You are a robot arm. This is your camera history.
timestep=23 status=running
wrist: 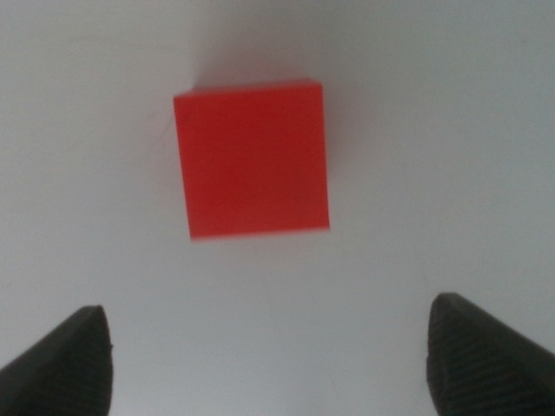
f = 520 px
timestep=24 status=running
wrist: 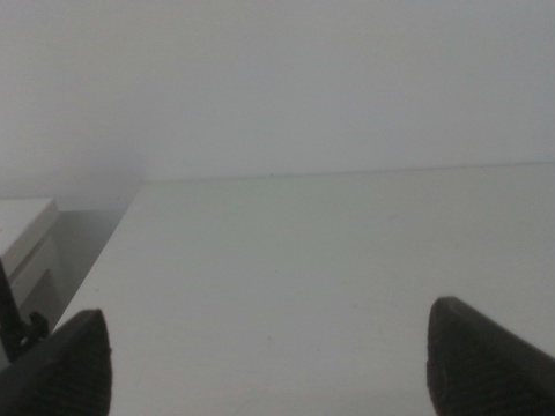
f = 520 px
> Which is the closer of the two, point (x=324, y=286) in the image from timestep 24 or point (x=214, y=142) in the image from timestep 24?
point (x=324, y=286) in the image from timestep 24
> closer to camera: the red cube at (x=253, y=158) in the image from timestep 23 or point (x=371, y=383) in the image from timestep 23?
red cube at (x=253, y=158) in the image from timestep 23
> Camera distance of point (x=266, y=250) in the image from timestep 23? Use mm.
236
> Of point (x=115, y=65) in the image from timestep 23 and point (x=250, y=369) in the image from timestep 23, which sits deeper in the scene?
point (x=250, y=369) in the image from timestep 23
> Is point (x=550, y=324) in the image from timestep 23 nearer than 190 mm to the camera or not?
no
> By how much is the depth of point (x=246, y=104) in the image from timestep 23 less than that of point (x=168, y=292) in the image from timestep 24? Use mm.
289
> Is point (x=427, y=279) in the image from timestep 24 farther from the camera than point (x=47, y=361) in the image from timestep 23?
yes
